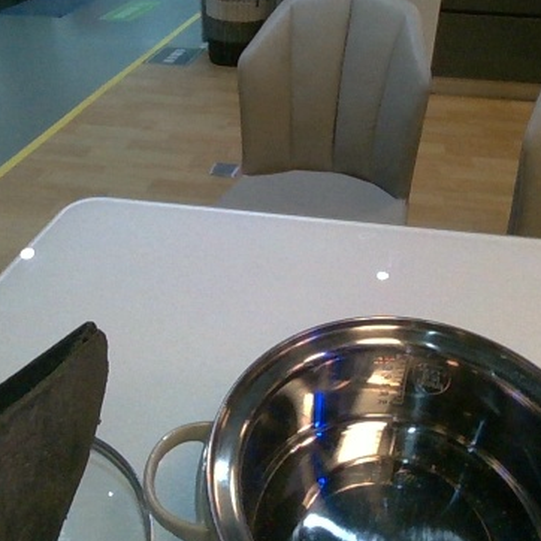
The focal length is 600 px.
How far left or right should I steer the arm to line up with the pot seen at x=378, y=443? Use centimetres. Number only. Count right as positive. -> 5.1
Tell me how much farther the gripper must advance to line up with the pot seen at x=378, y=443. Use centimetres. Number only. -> 22.0
